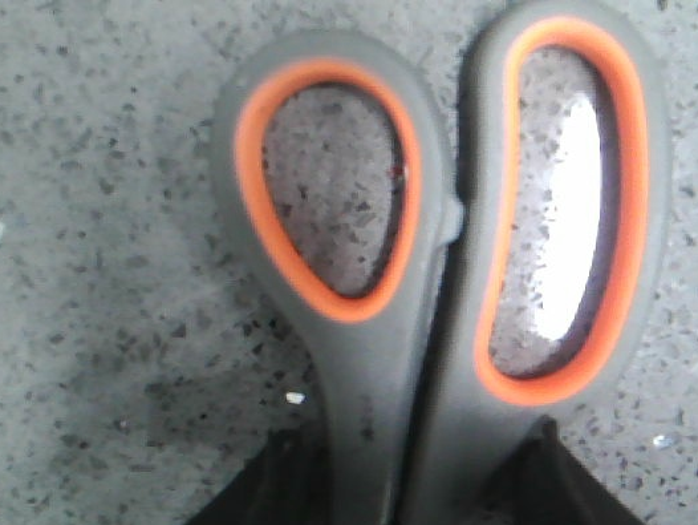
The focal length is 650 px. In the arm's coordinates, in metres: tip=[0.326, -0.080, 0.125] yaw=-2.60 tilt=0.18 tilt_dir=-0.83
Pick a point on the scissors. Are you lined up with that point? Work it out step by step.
Scissors: pixel (406, 418)
Spot straight below the gripper: (415, 476)
Gap right in the image ≈ -0.003 m
Gap up in the image ≈ 0.011 m
Image right, in the arm's axes = (cos(yaw), sin(yaw)) = (cos(-2.60), sin(-2.60)) = (-0.857, -0.516)
Image up, in the arm's axes = (-sin(yaw), cos(yaw)) = (0.516, -0.857)
Move = gap right * image right + gap up * image up = -0.003 * (-0.857, -0.516) + 0.011 * (0.516, -0.857) = (0.008, -0.008) m
New position = tip + move = (0.326, -0.080) + (0.008, -0.008) = (0.334, -0.088) m
Length of the move = sqrt(0.008^2 + (-0.008)^2) = 0.011 m
Lined up (within 0.02 m)? 0.011 < 0.02, so yes
